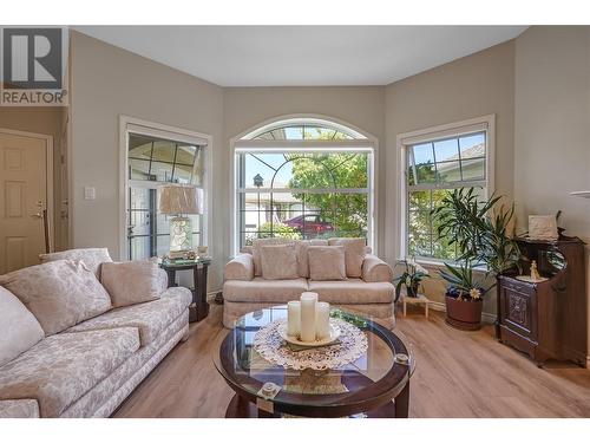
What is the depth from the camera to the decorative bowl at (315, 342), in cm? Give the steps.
Opposite edges: (277, 331), (340, 335)
True span across the view ~ 33.4 cm
Span in the image = sqrt((340 - 277)**2 + (335 - 331)**2) = 63 px
Focal length ~ 270 px
Distance = focal length * true span / span in the image = 270 * 33.4 / 63 = 143.1 cm
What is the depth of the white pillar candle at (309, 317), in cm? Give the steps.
Opposite edges: (309, 291), (306, 342)
True span across the view ~ 26.9 cm
Span in the image = sqrt((309 - 306)**2 + (342 - 291)**2) = 51 px
Distance = focal length * true span / span in the image = 270 * 26.9 / 51 = 142.4 cm
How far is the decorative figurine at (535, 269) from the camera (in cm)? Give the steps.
Opposite edges: (532, 260), (538, 280)
True span across the view ~ 16.2 cm
Span in the image = sqrt((538 - 532)**2 + (280 - 260)**2) = 21 px
Distance = focal length * true span / span in the image = 270 * 16.2 / 21 = 208.3 cm
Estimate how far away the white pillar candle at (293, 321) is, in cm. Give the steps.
Opposite edges: (294, 300), (294, 337)
True span across the view ~ 19.8 cm
Span in the image = 337 - 300 = 37 px
Distance = focal length * true span / span in the image = 270 * 19.8 / 37 = 144.5 cm
